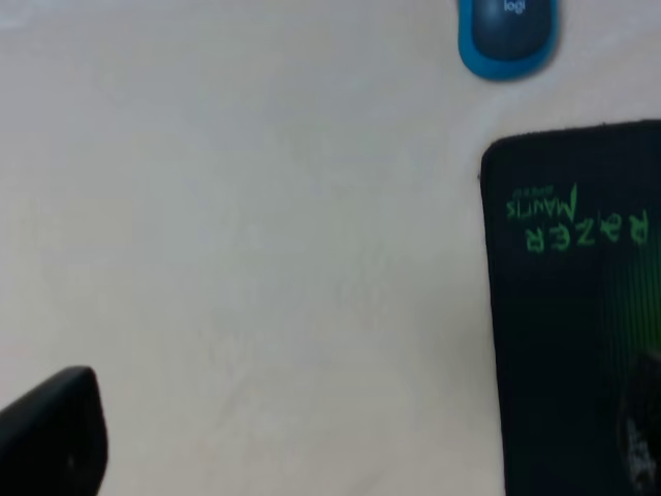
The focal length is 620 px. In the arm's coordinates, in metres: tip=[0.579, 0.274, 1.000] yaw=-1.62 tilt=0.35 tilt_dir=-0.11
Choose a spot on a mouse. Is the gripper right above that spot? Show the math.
Mouse: at (508, 36)
Where the gripper would land: (331, 277)
Offset right in the picture ~ 0.095 m
Offset up in the picture ~ 0.132 m
Picture right, in the arm's axes = (cos(yaw), sin(yaw)) = (cos(-1.62), sin(-1.62)) = (-0.049, -0.999)
Picture up, in the arm's axes = (-sin(yaw), cos(yaw)) = (0.999, -0.049)
Move = offset right * picture right + offset up * picture up = 0.095 * (-0.049, -0.999) + 0.132 * (0.999, -0.049) = (0.127, -0.101) m
Target = tip + move = (0.579, 0.274) + (0.127, -0.101) = (0.706, 0.173) m
Length of the move = sqrt(0.127**2 + (-0.101)**2) = 0.162 m
Lined up (within 0.02 m)? 0.162 >= 0.02, so no
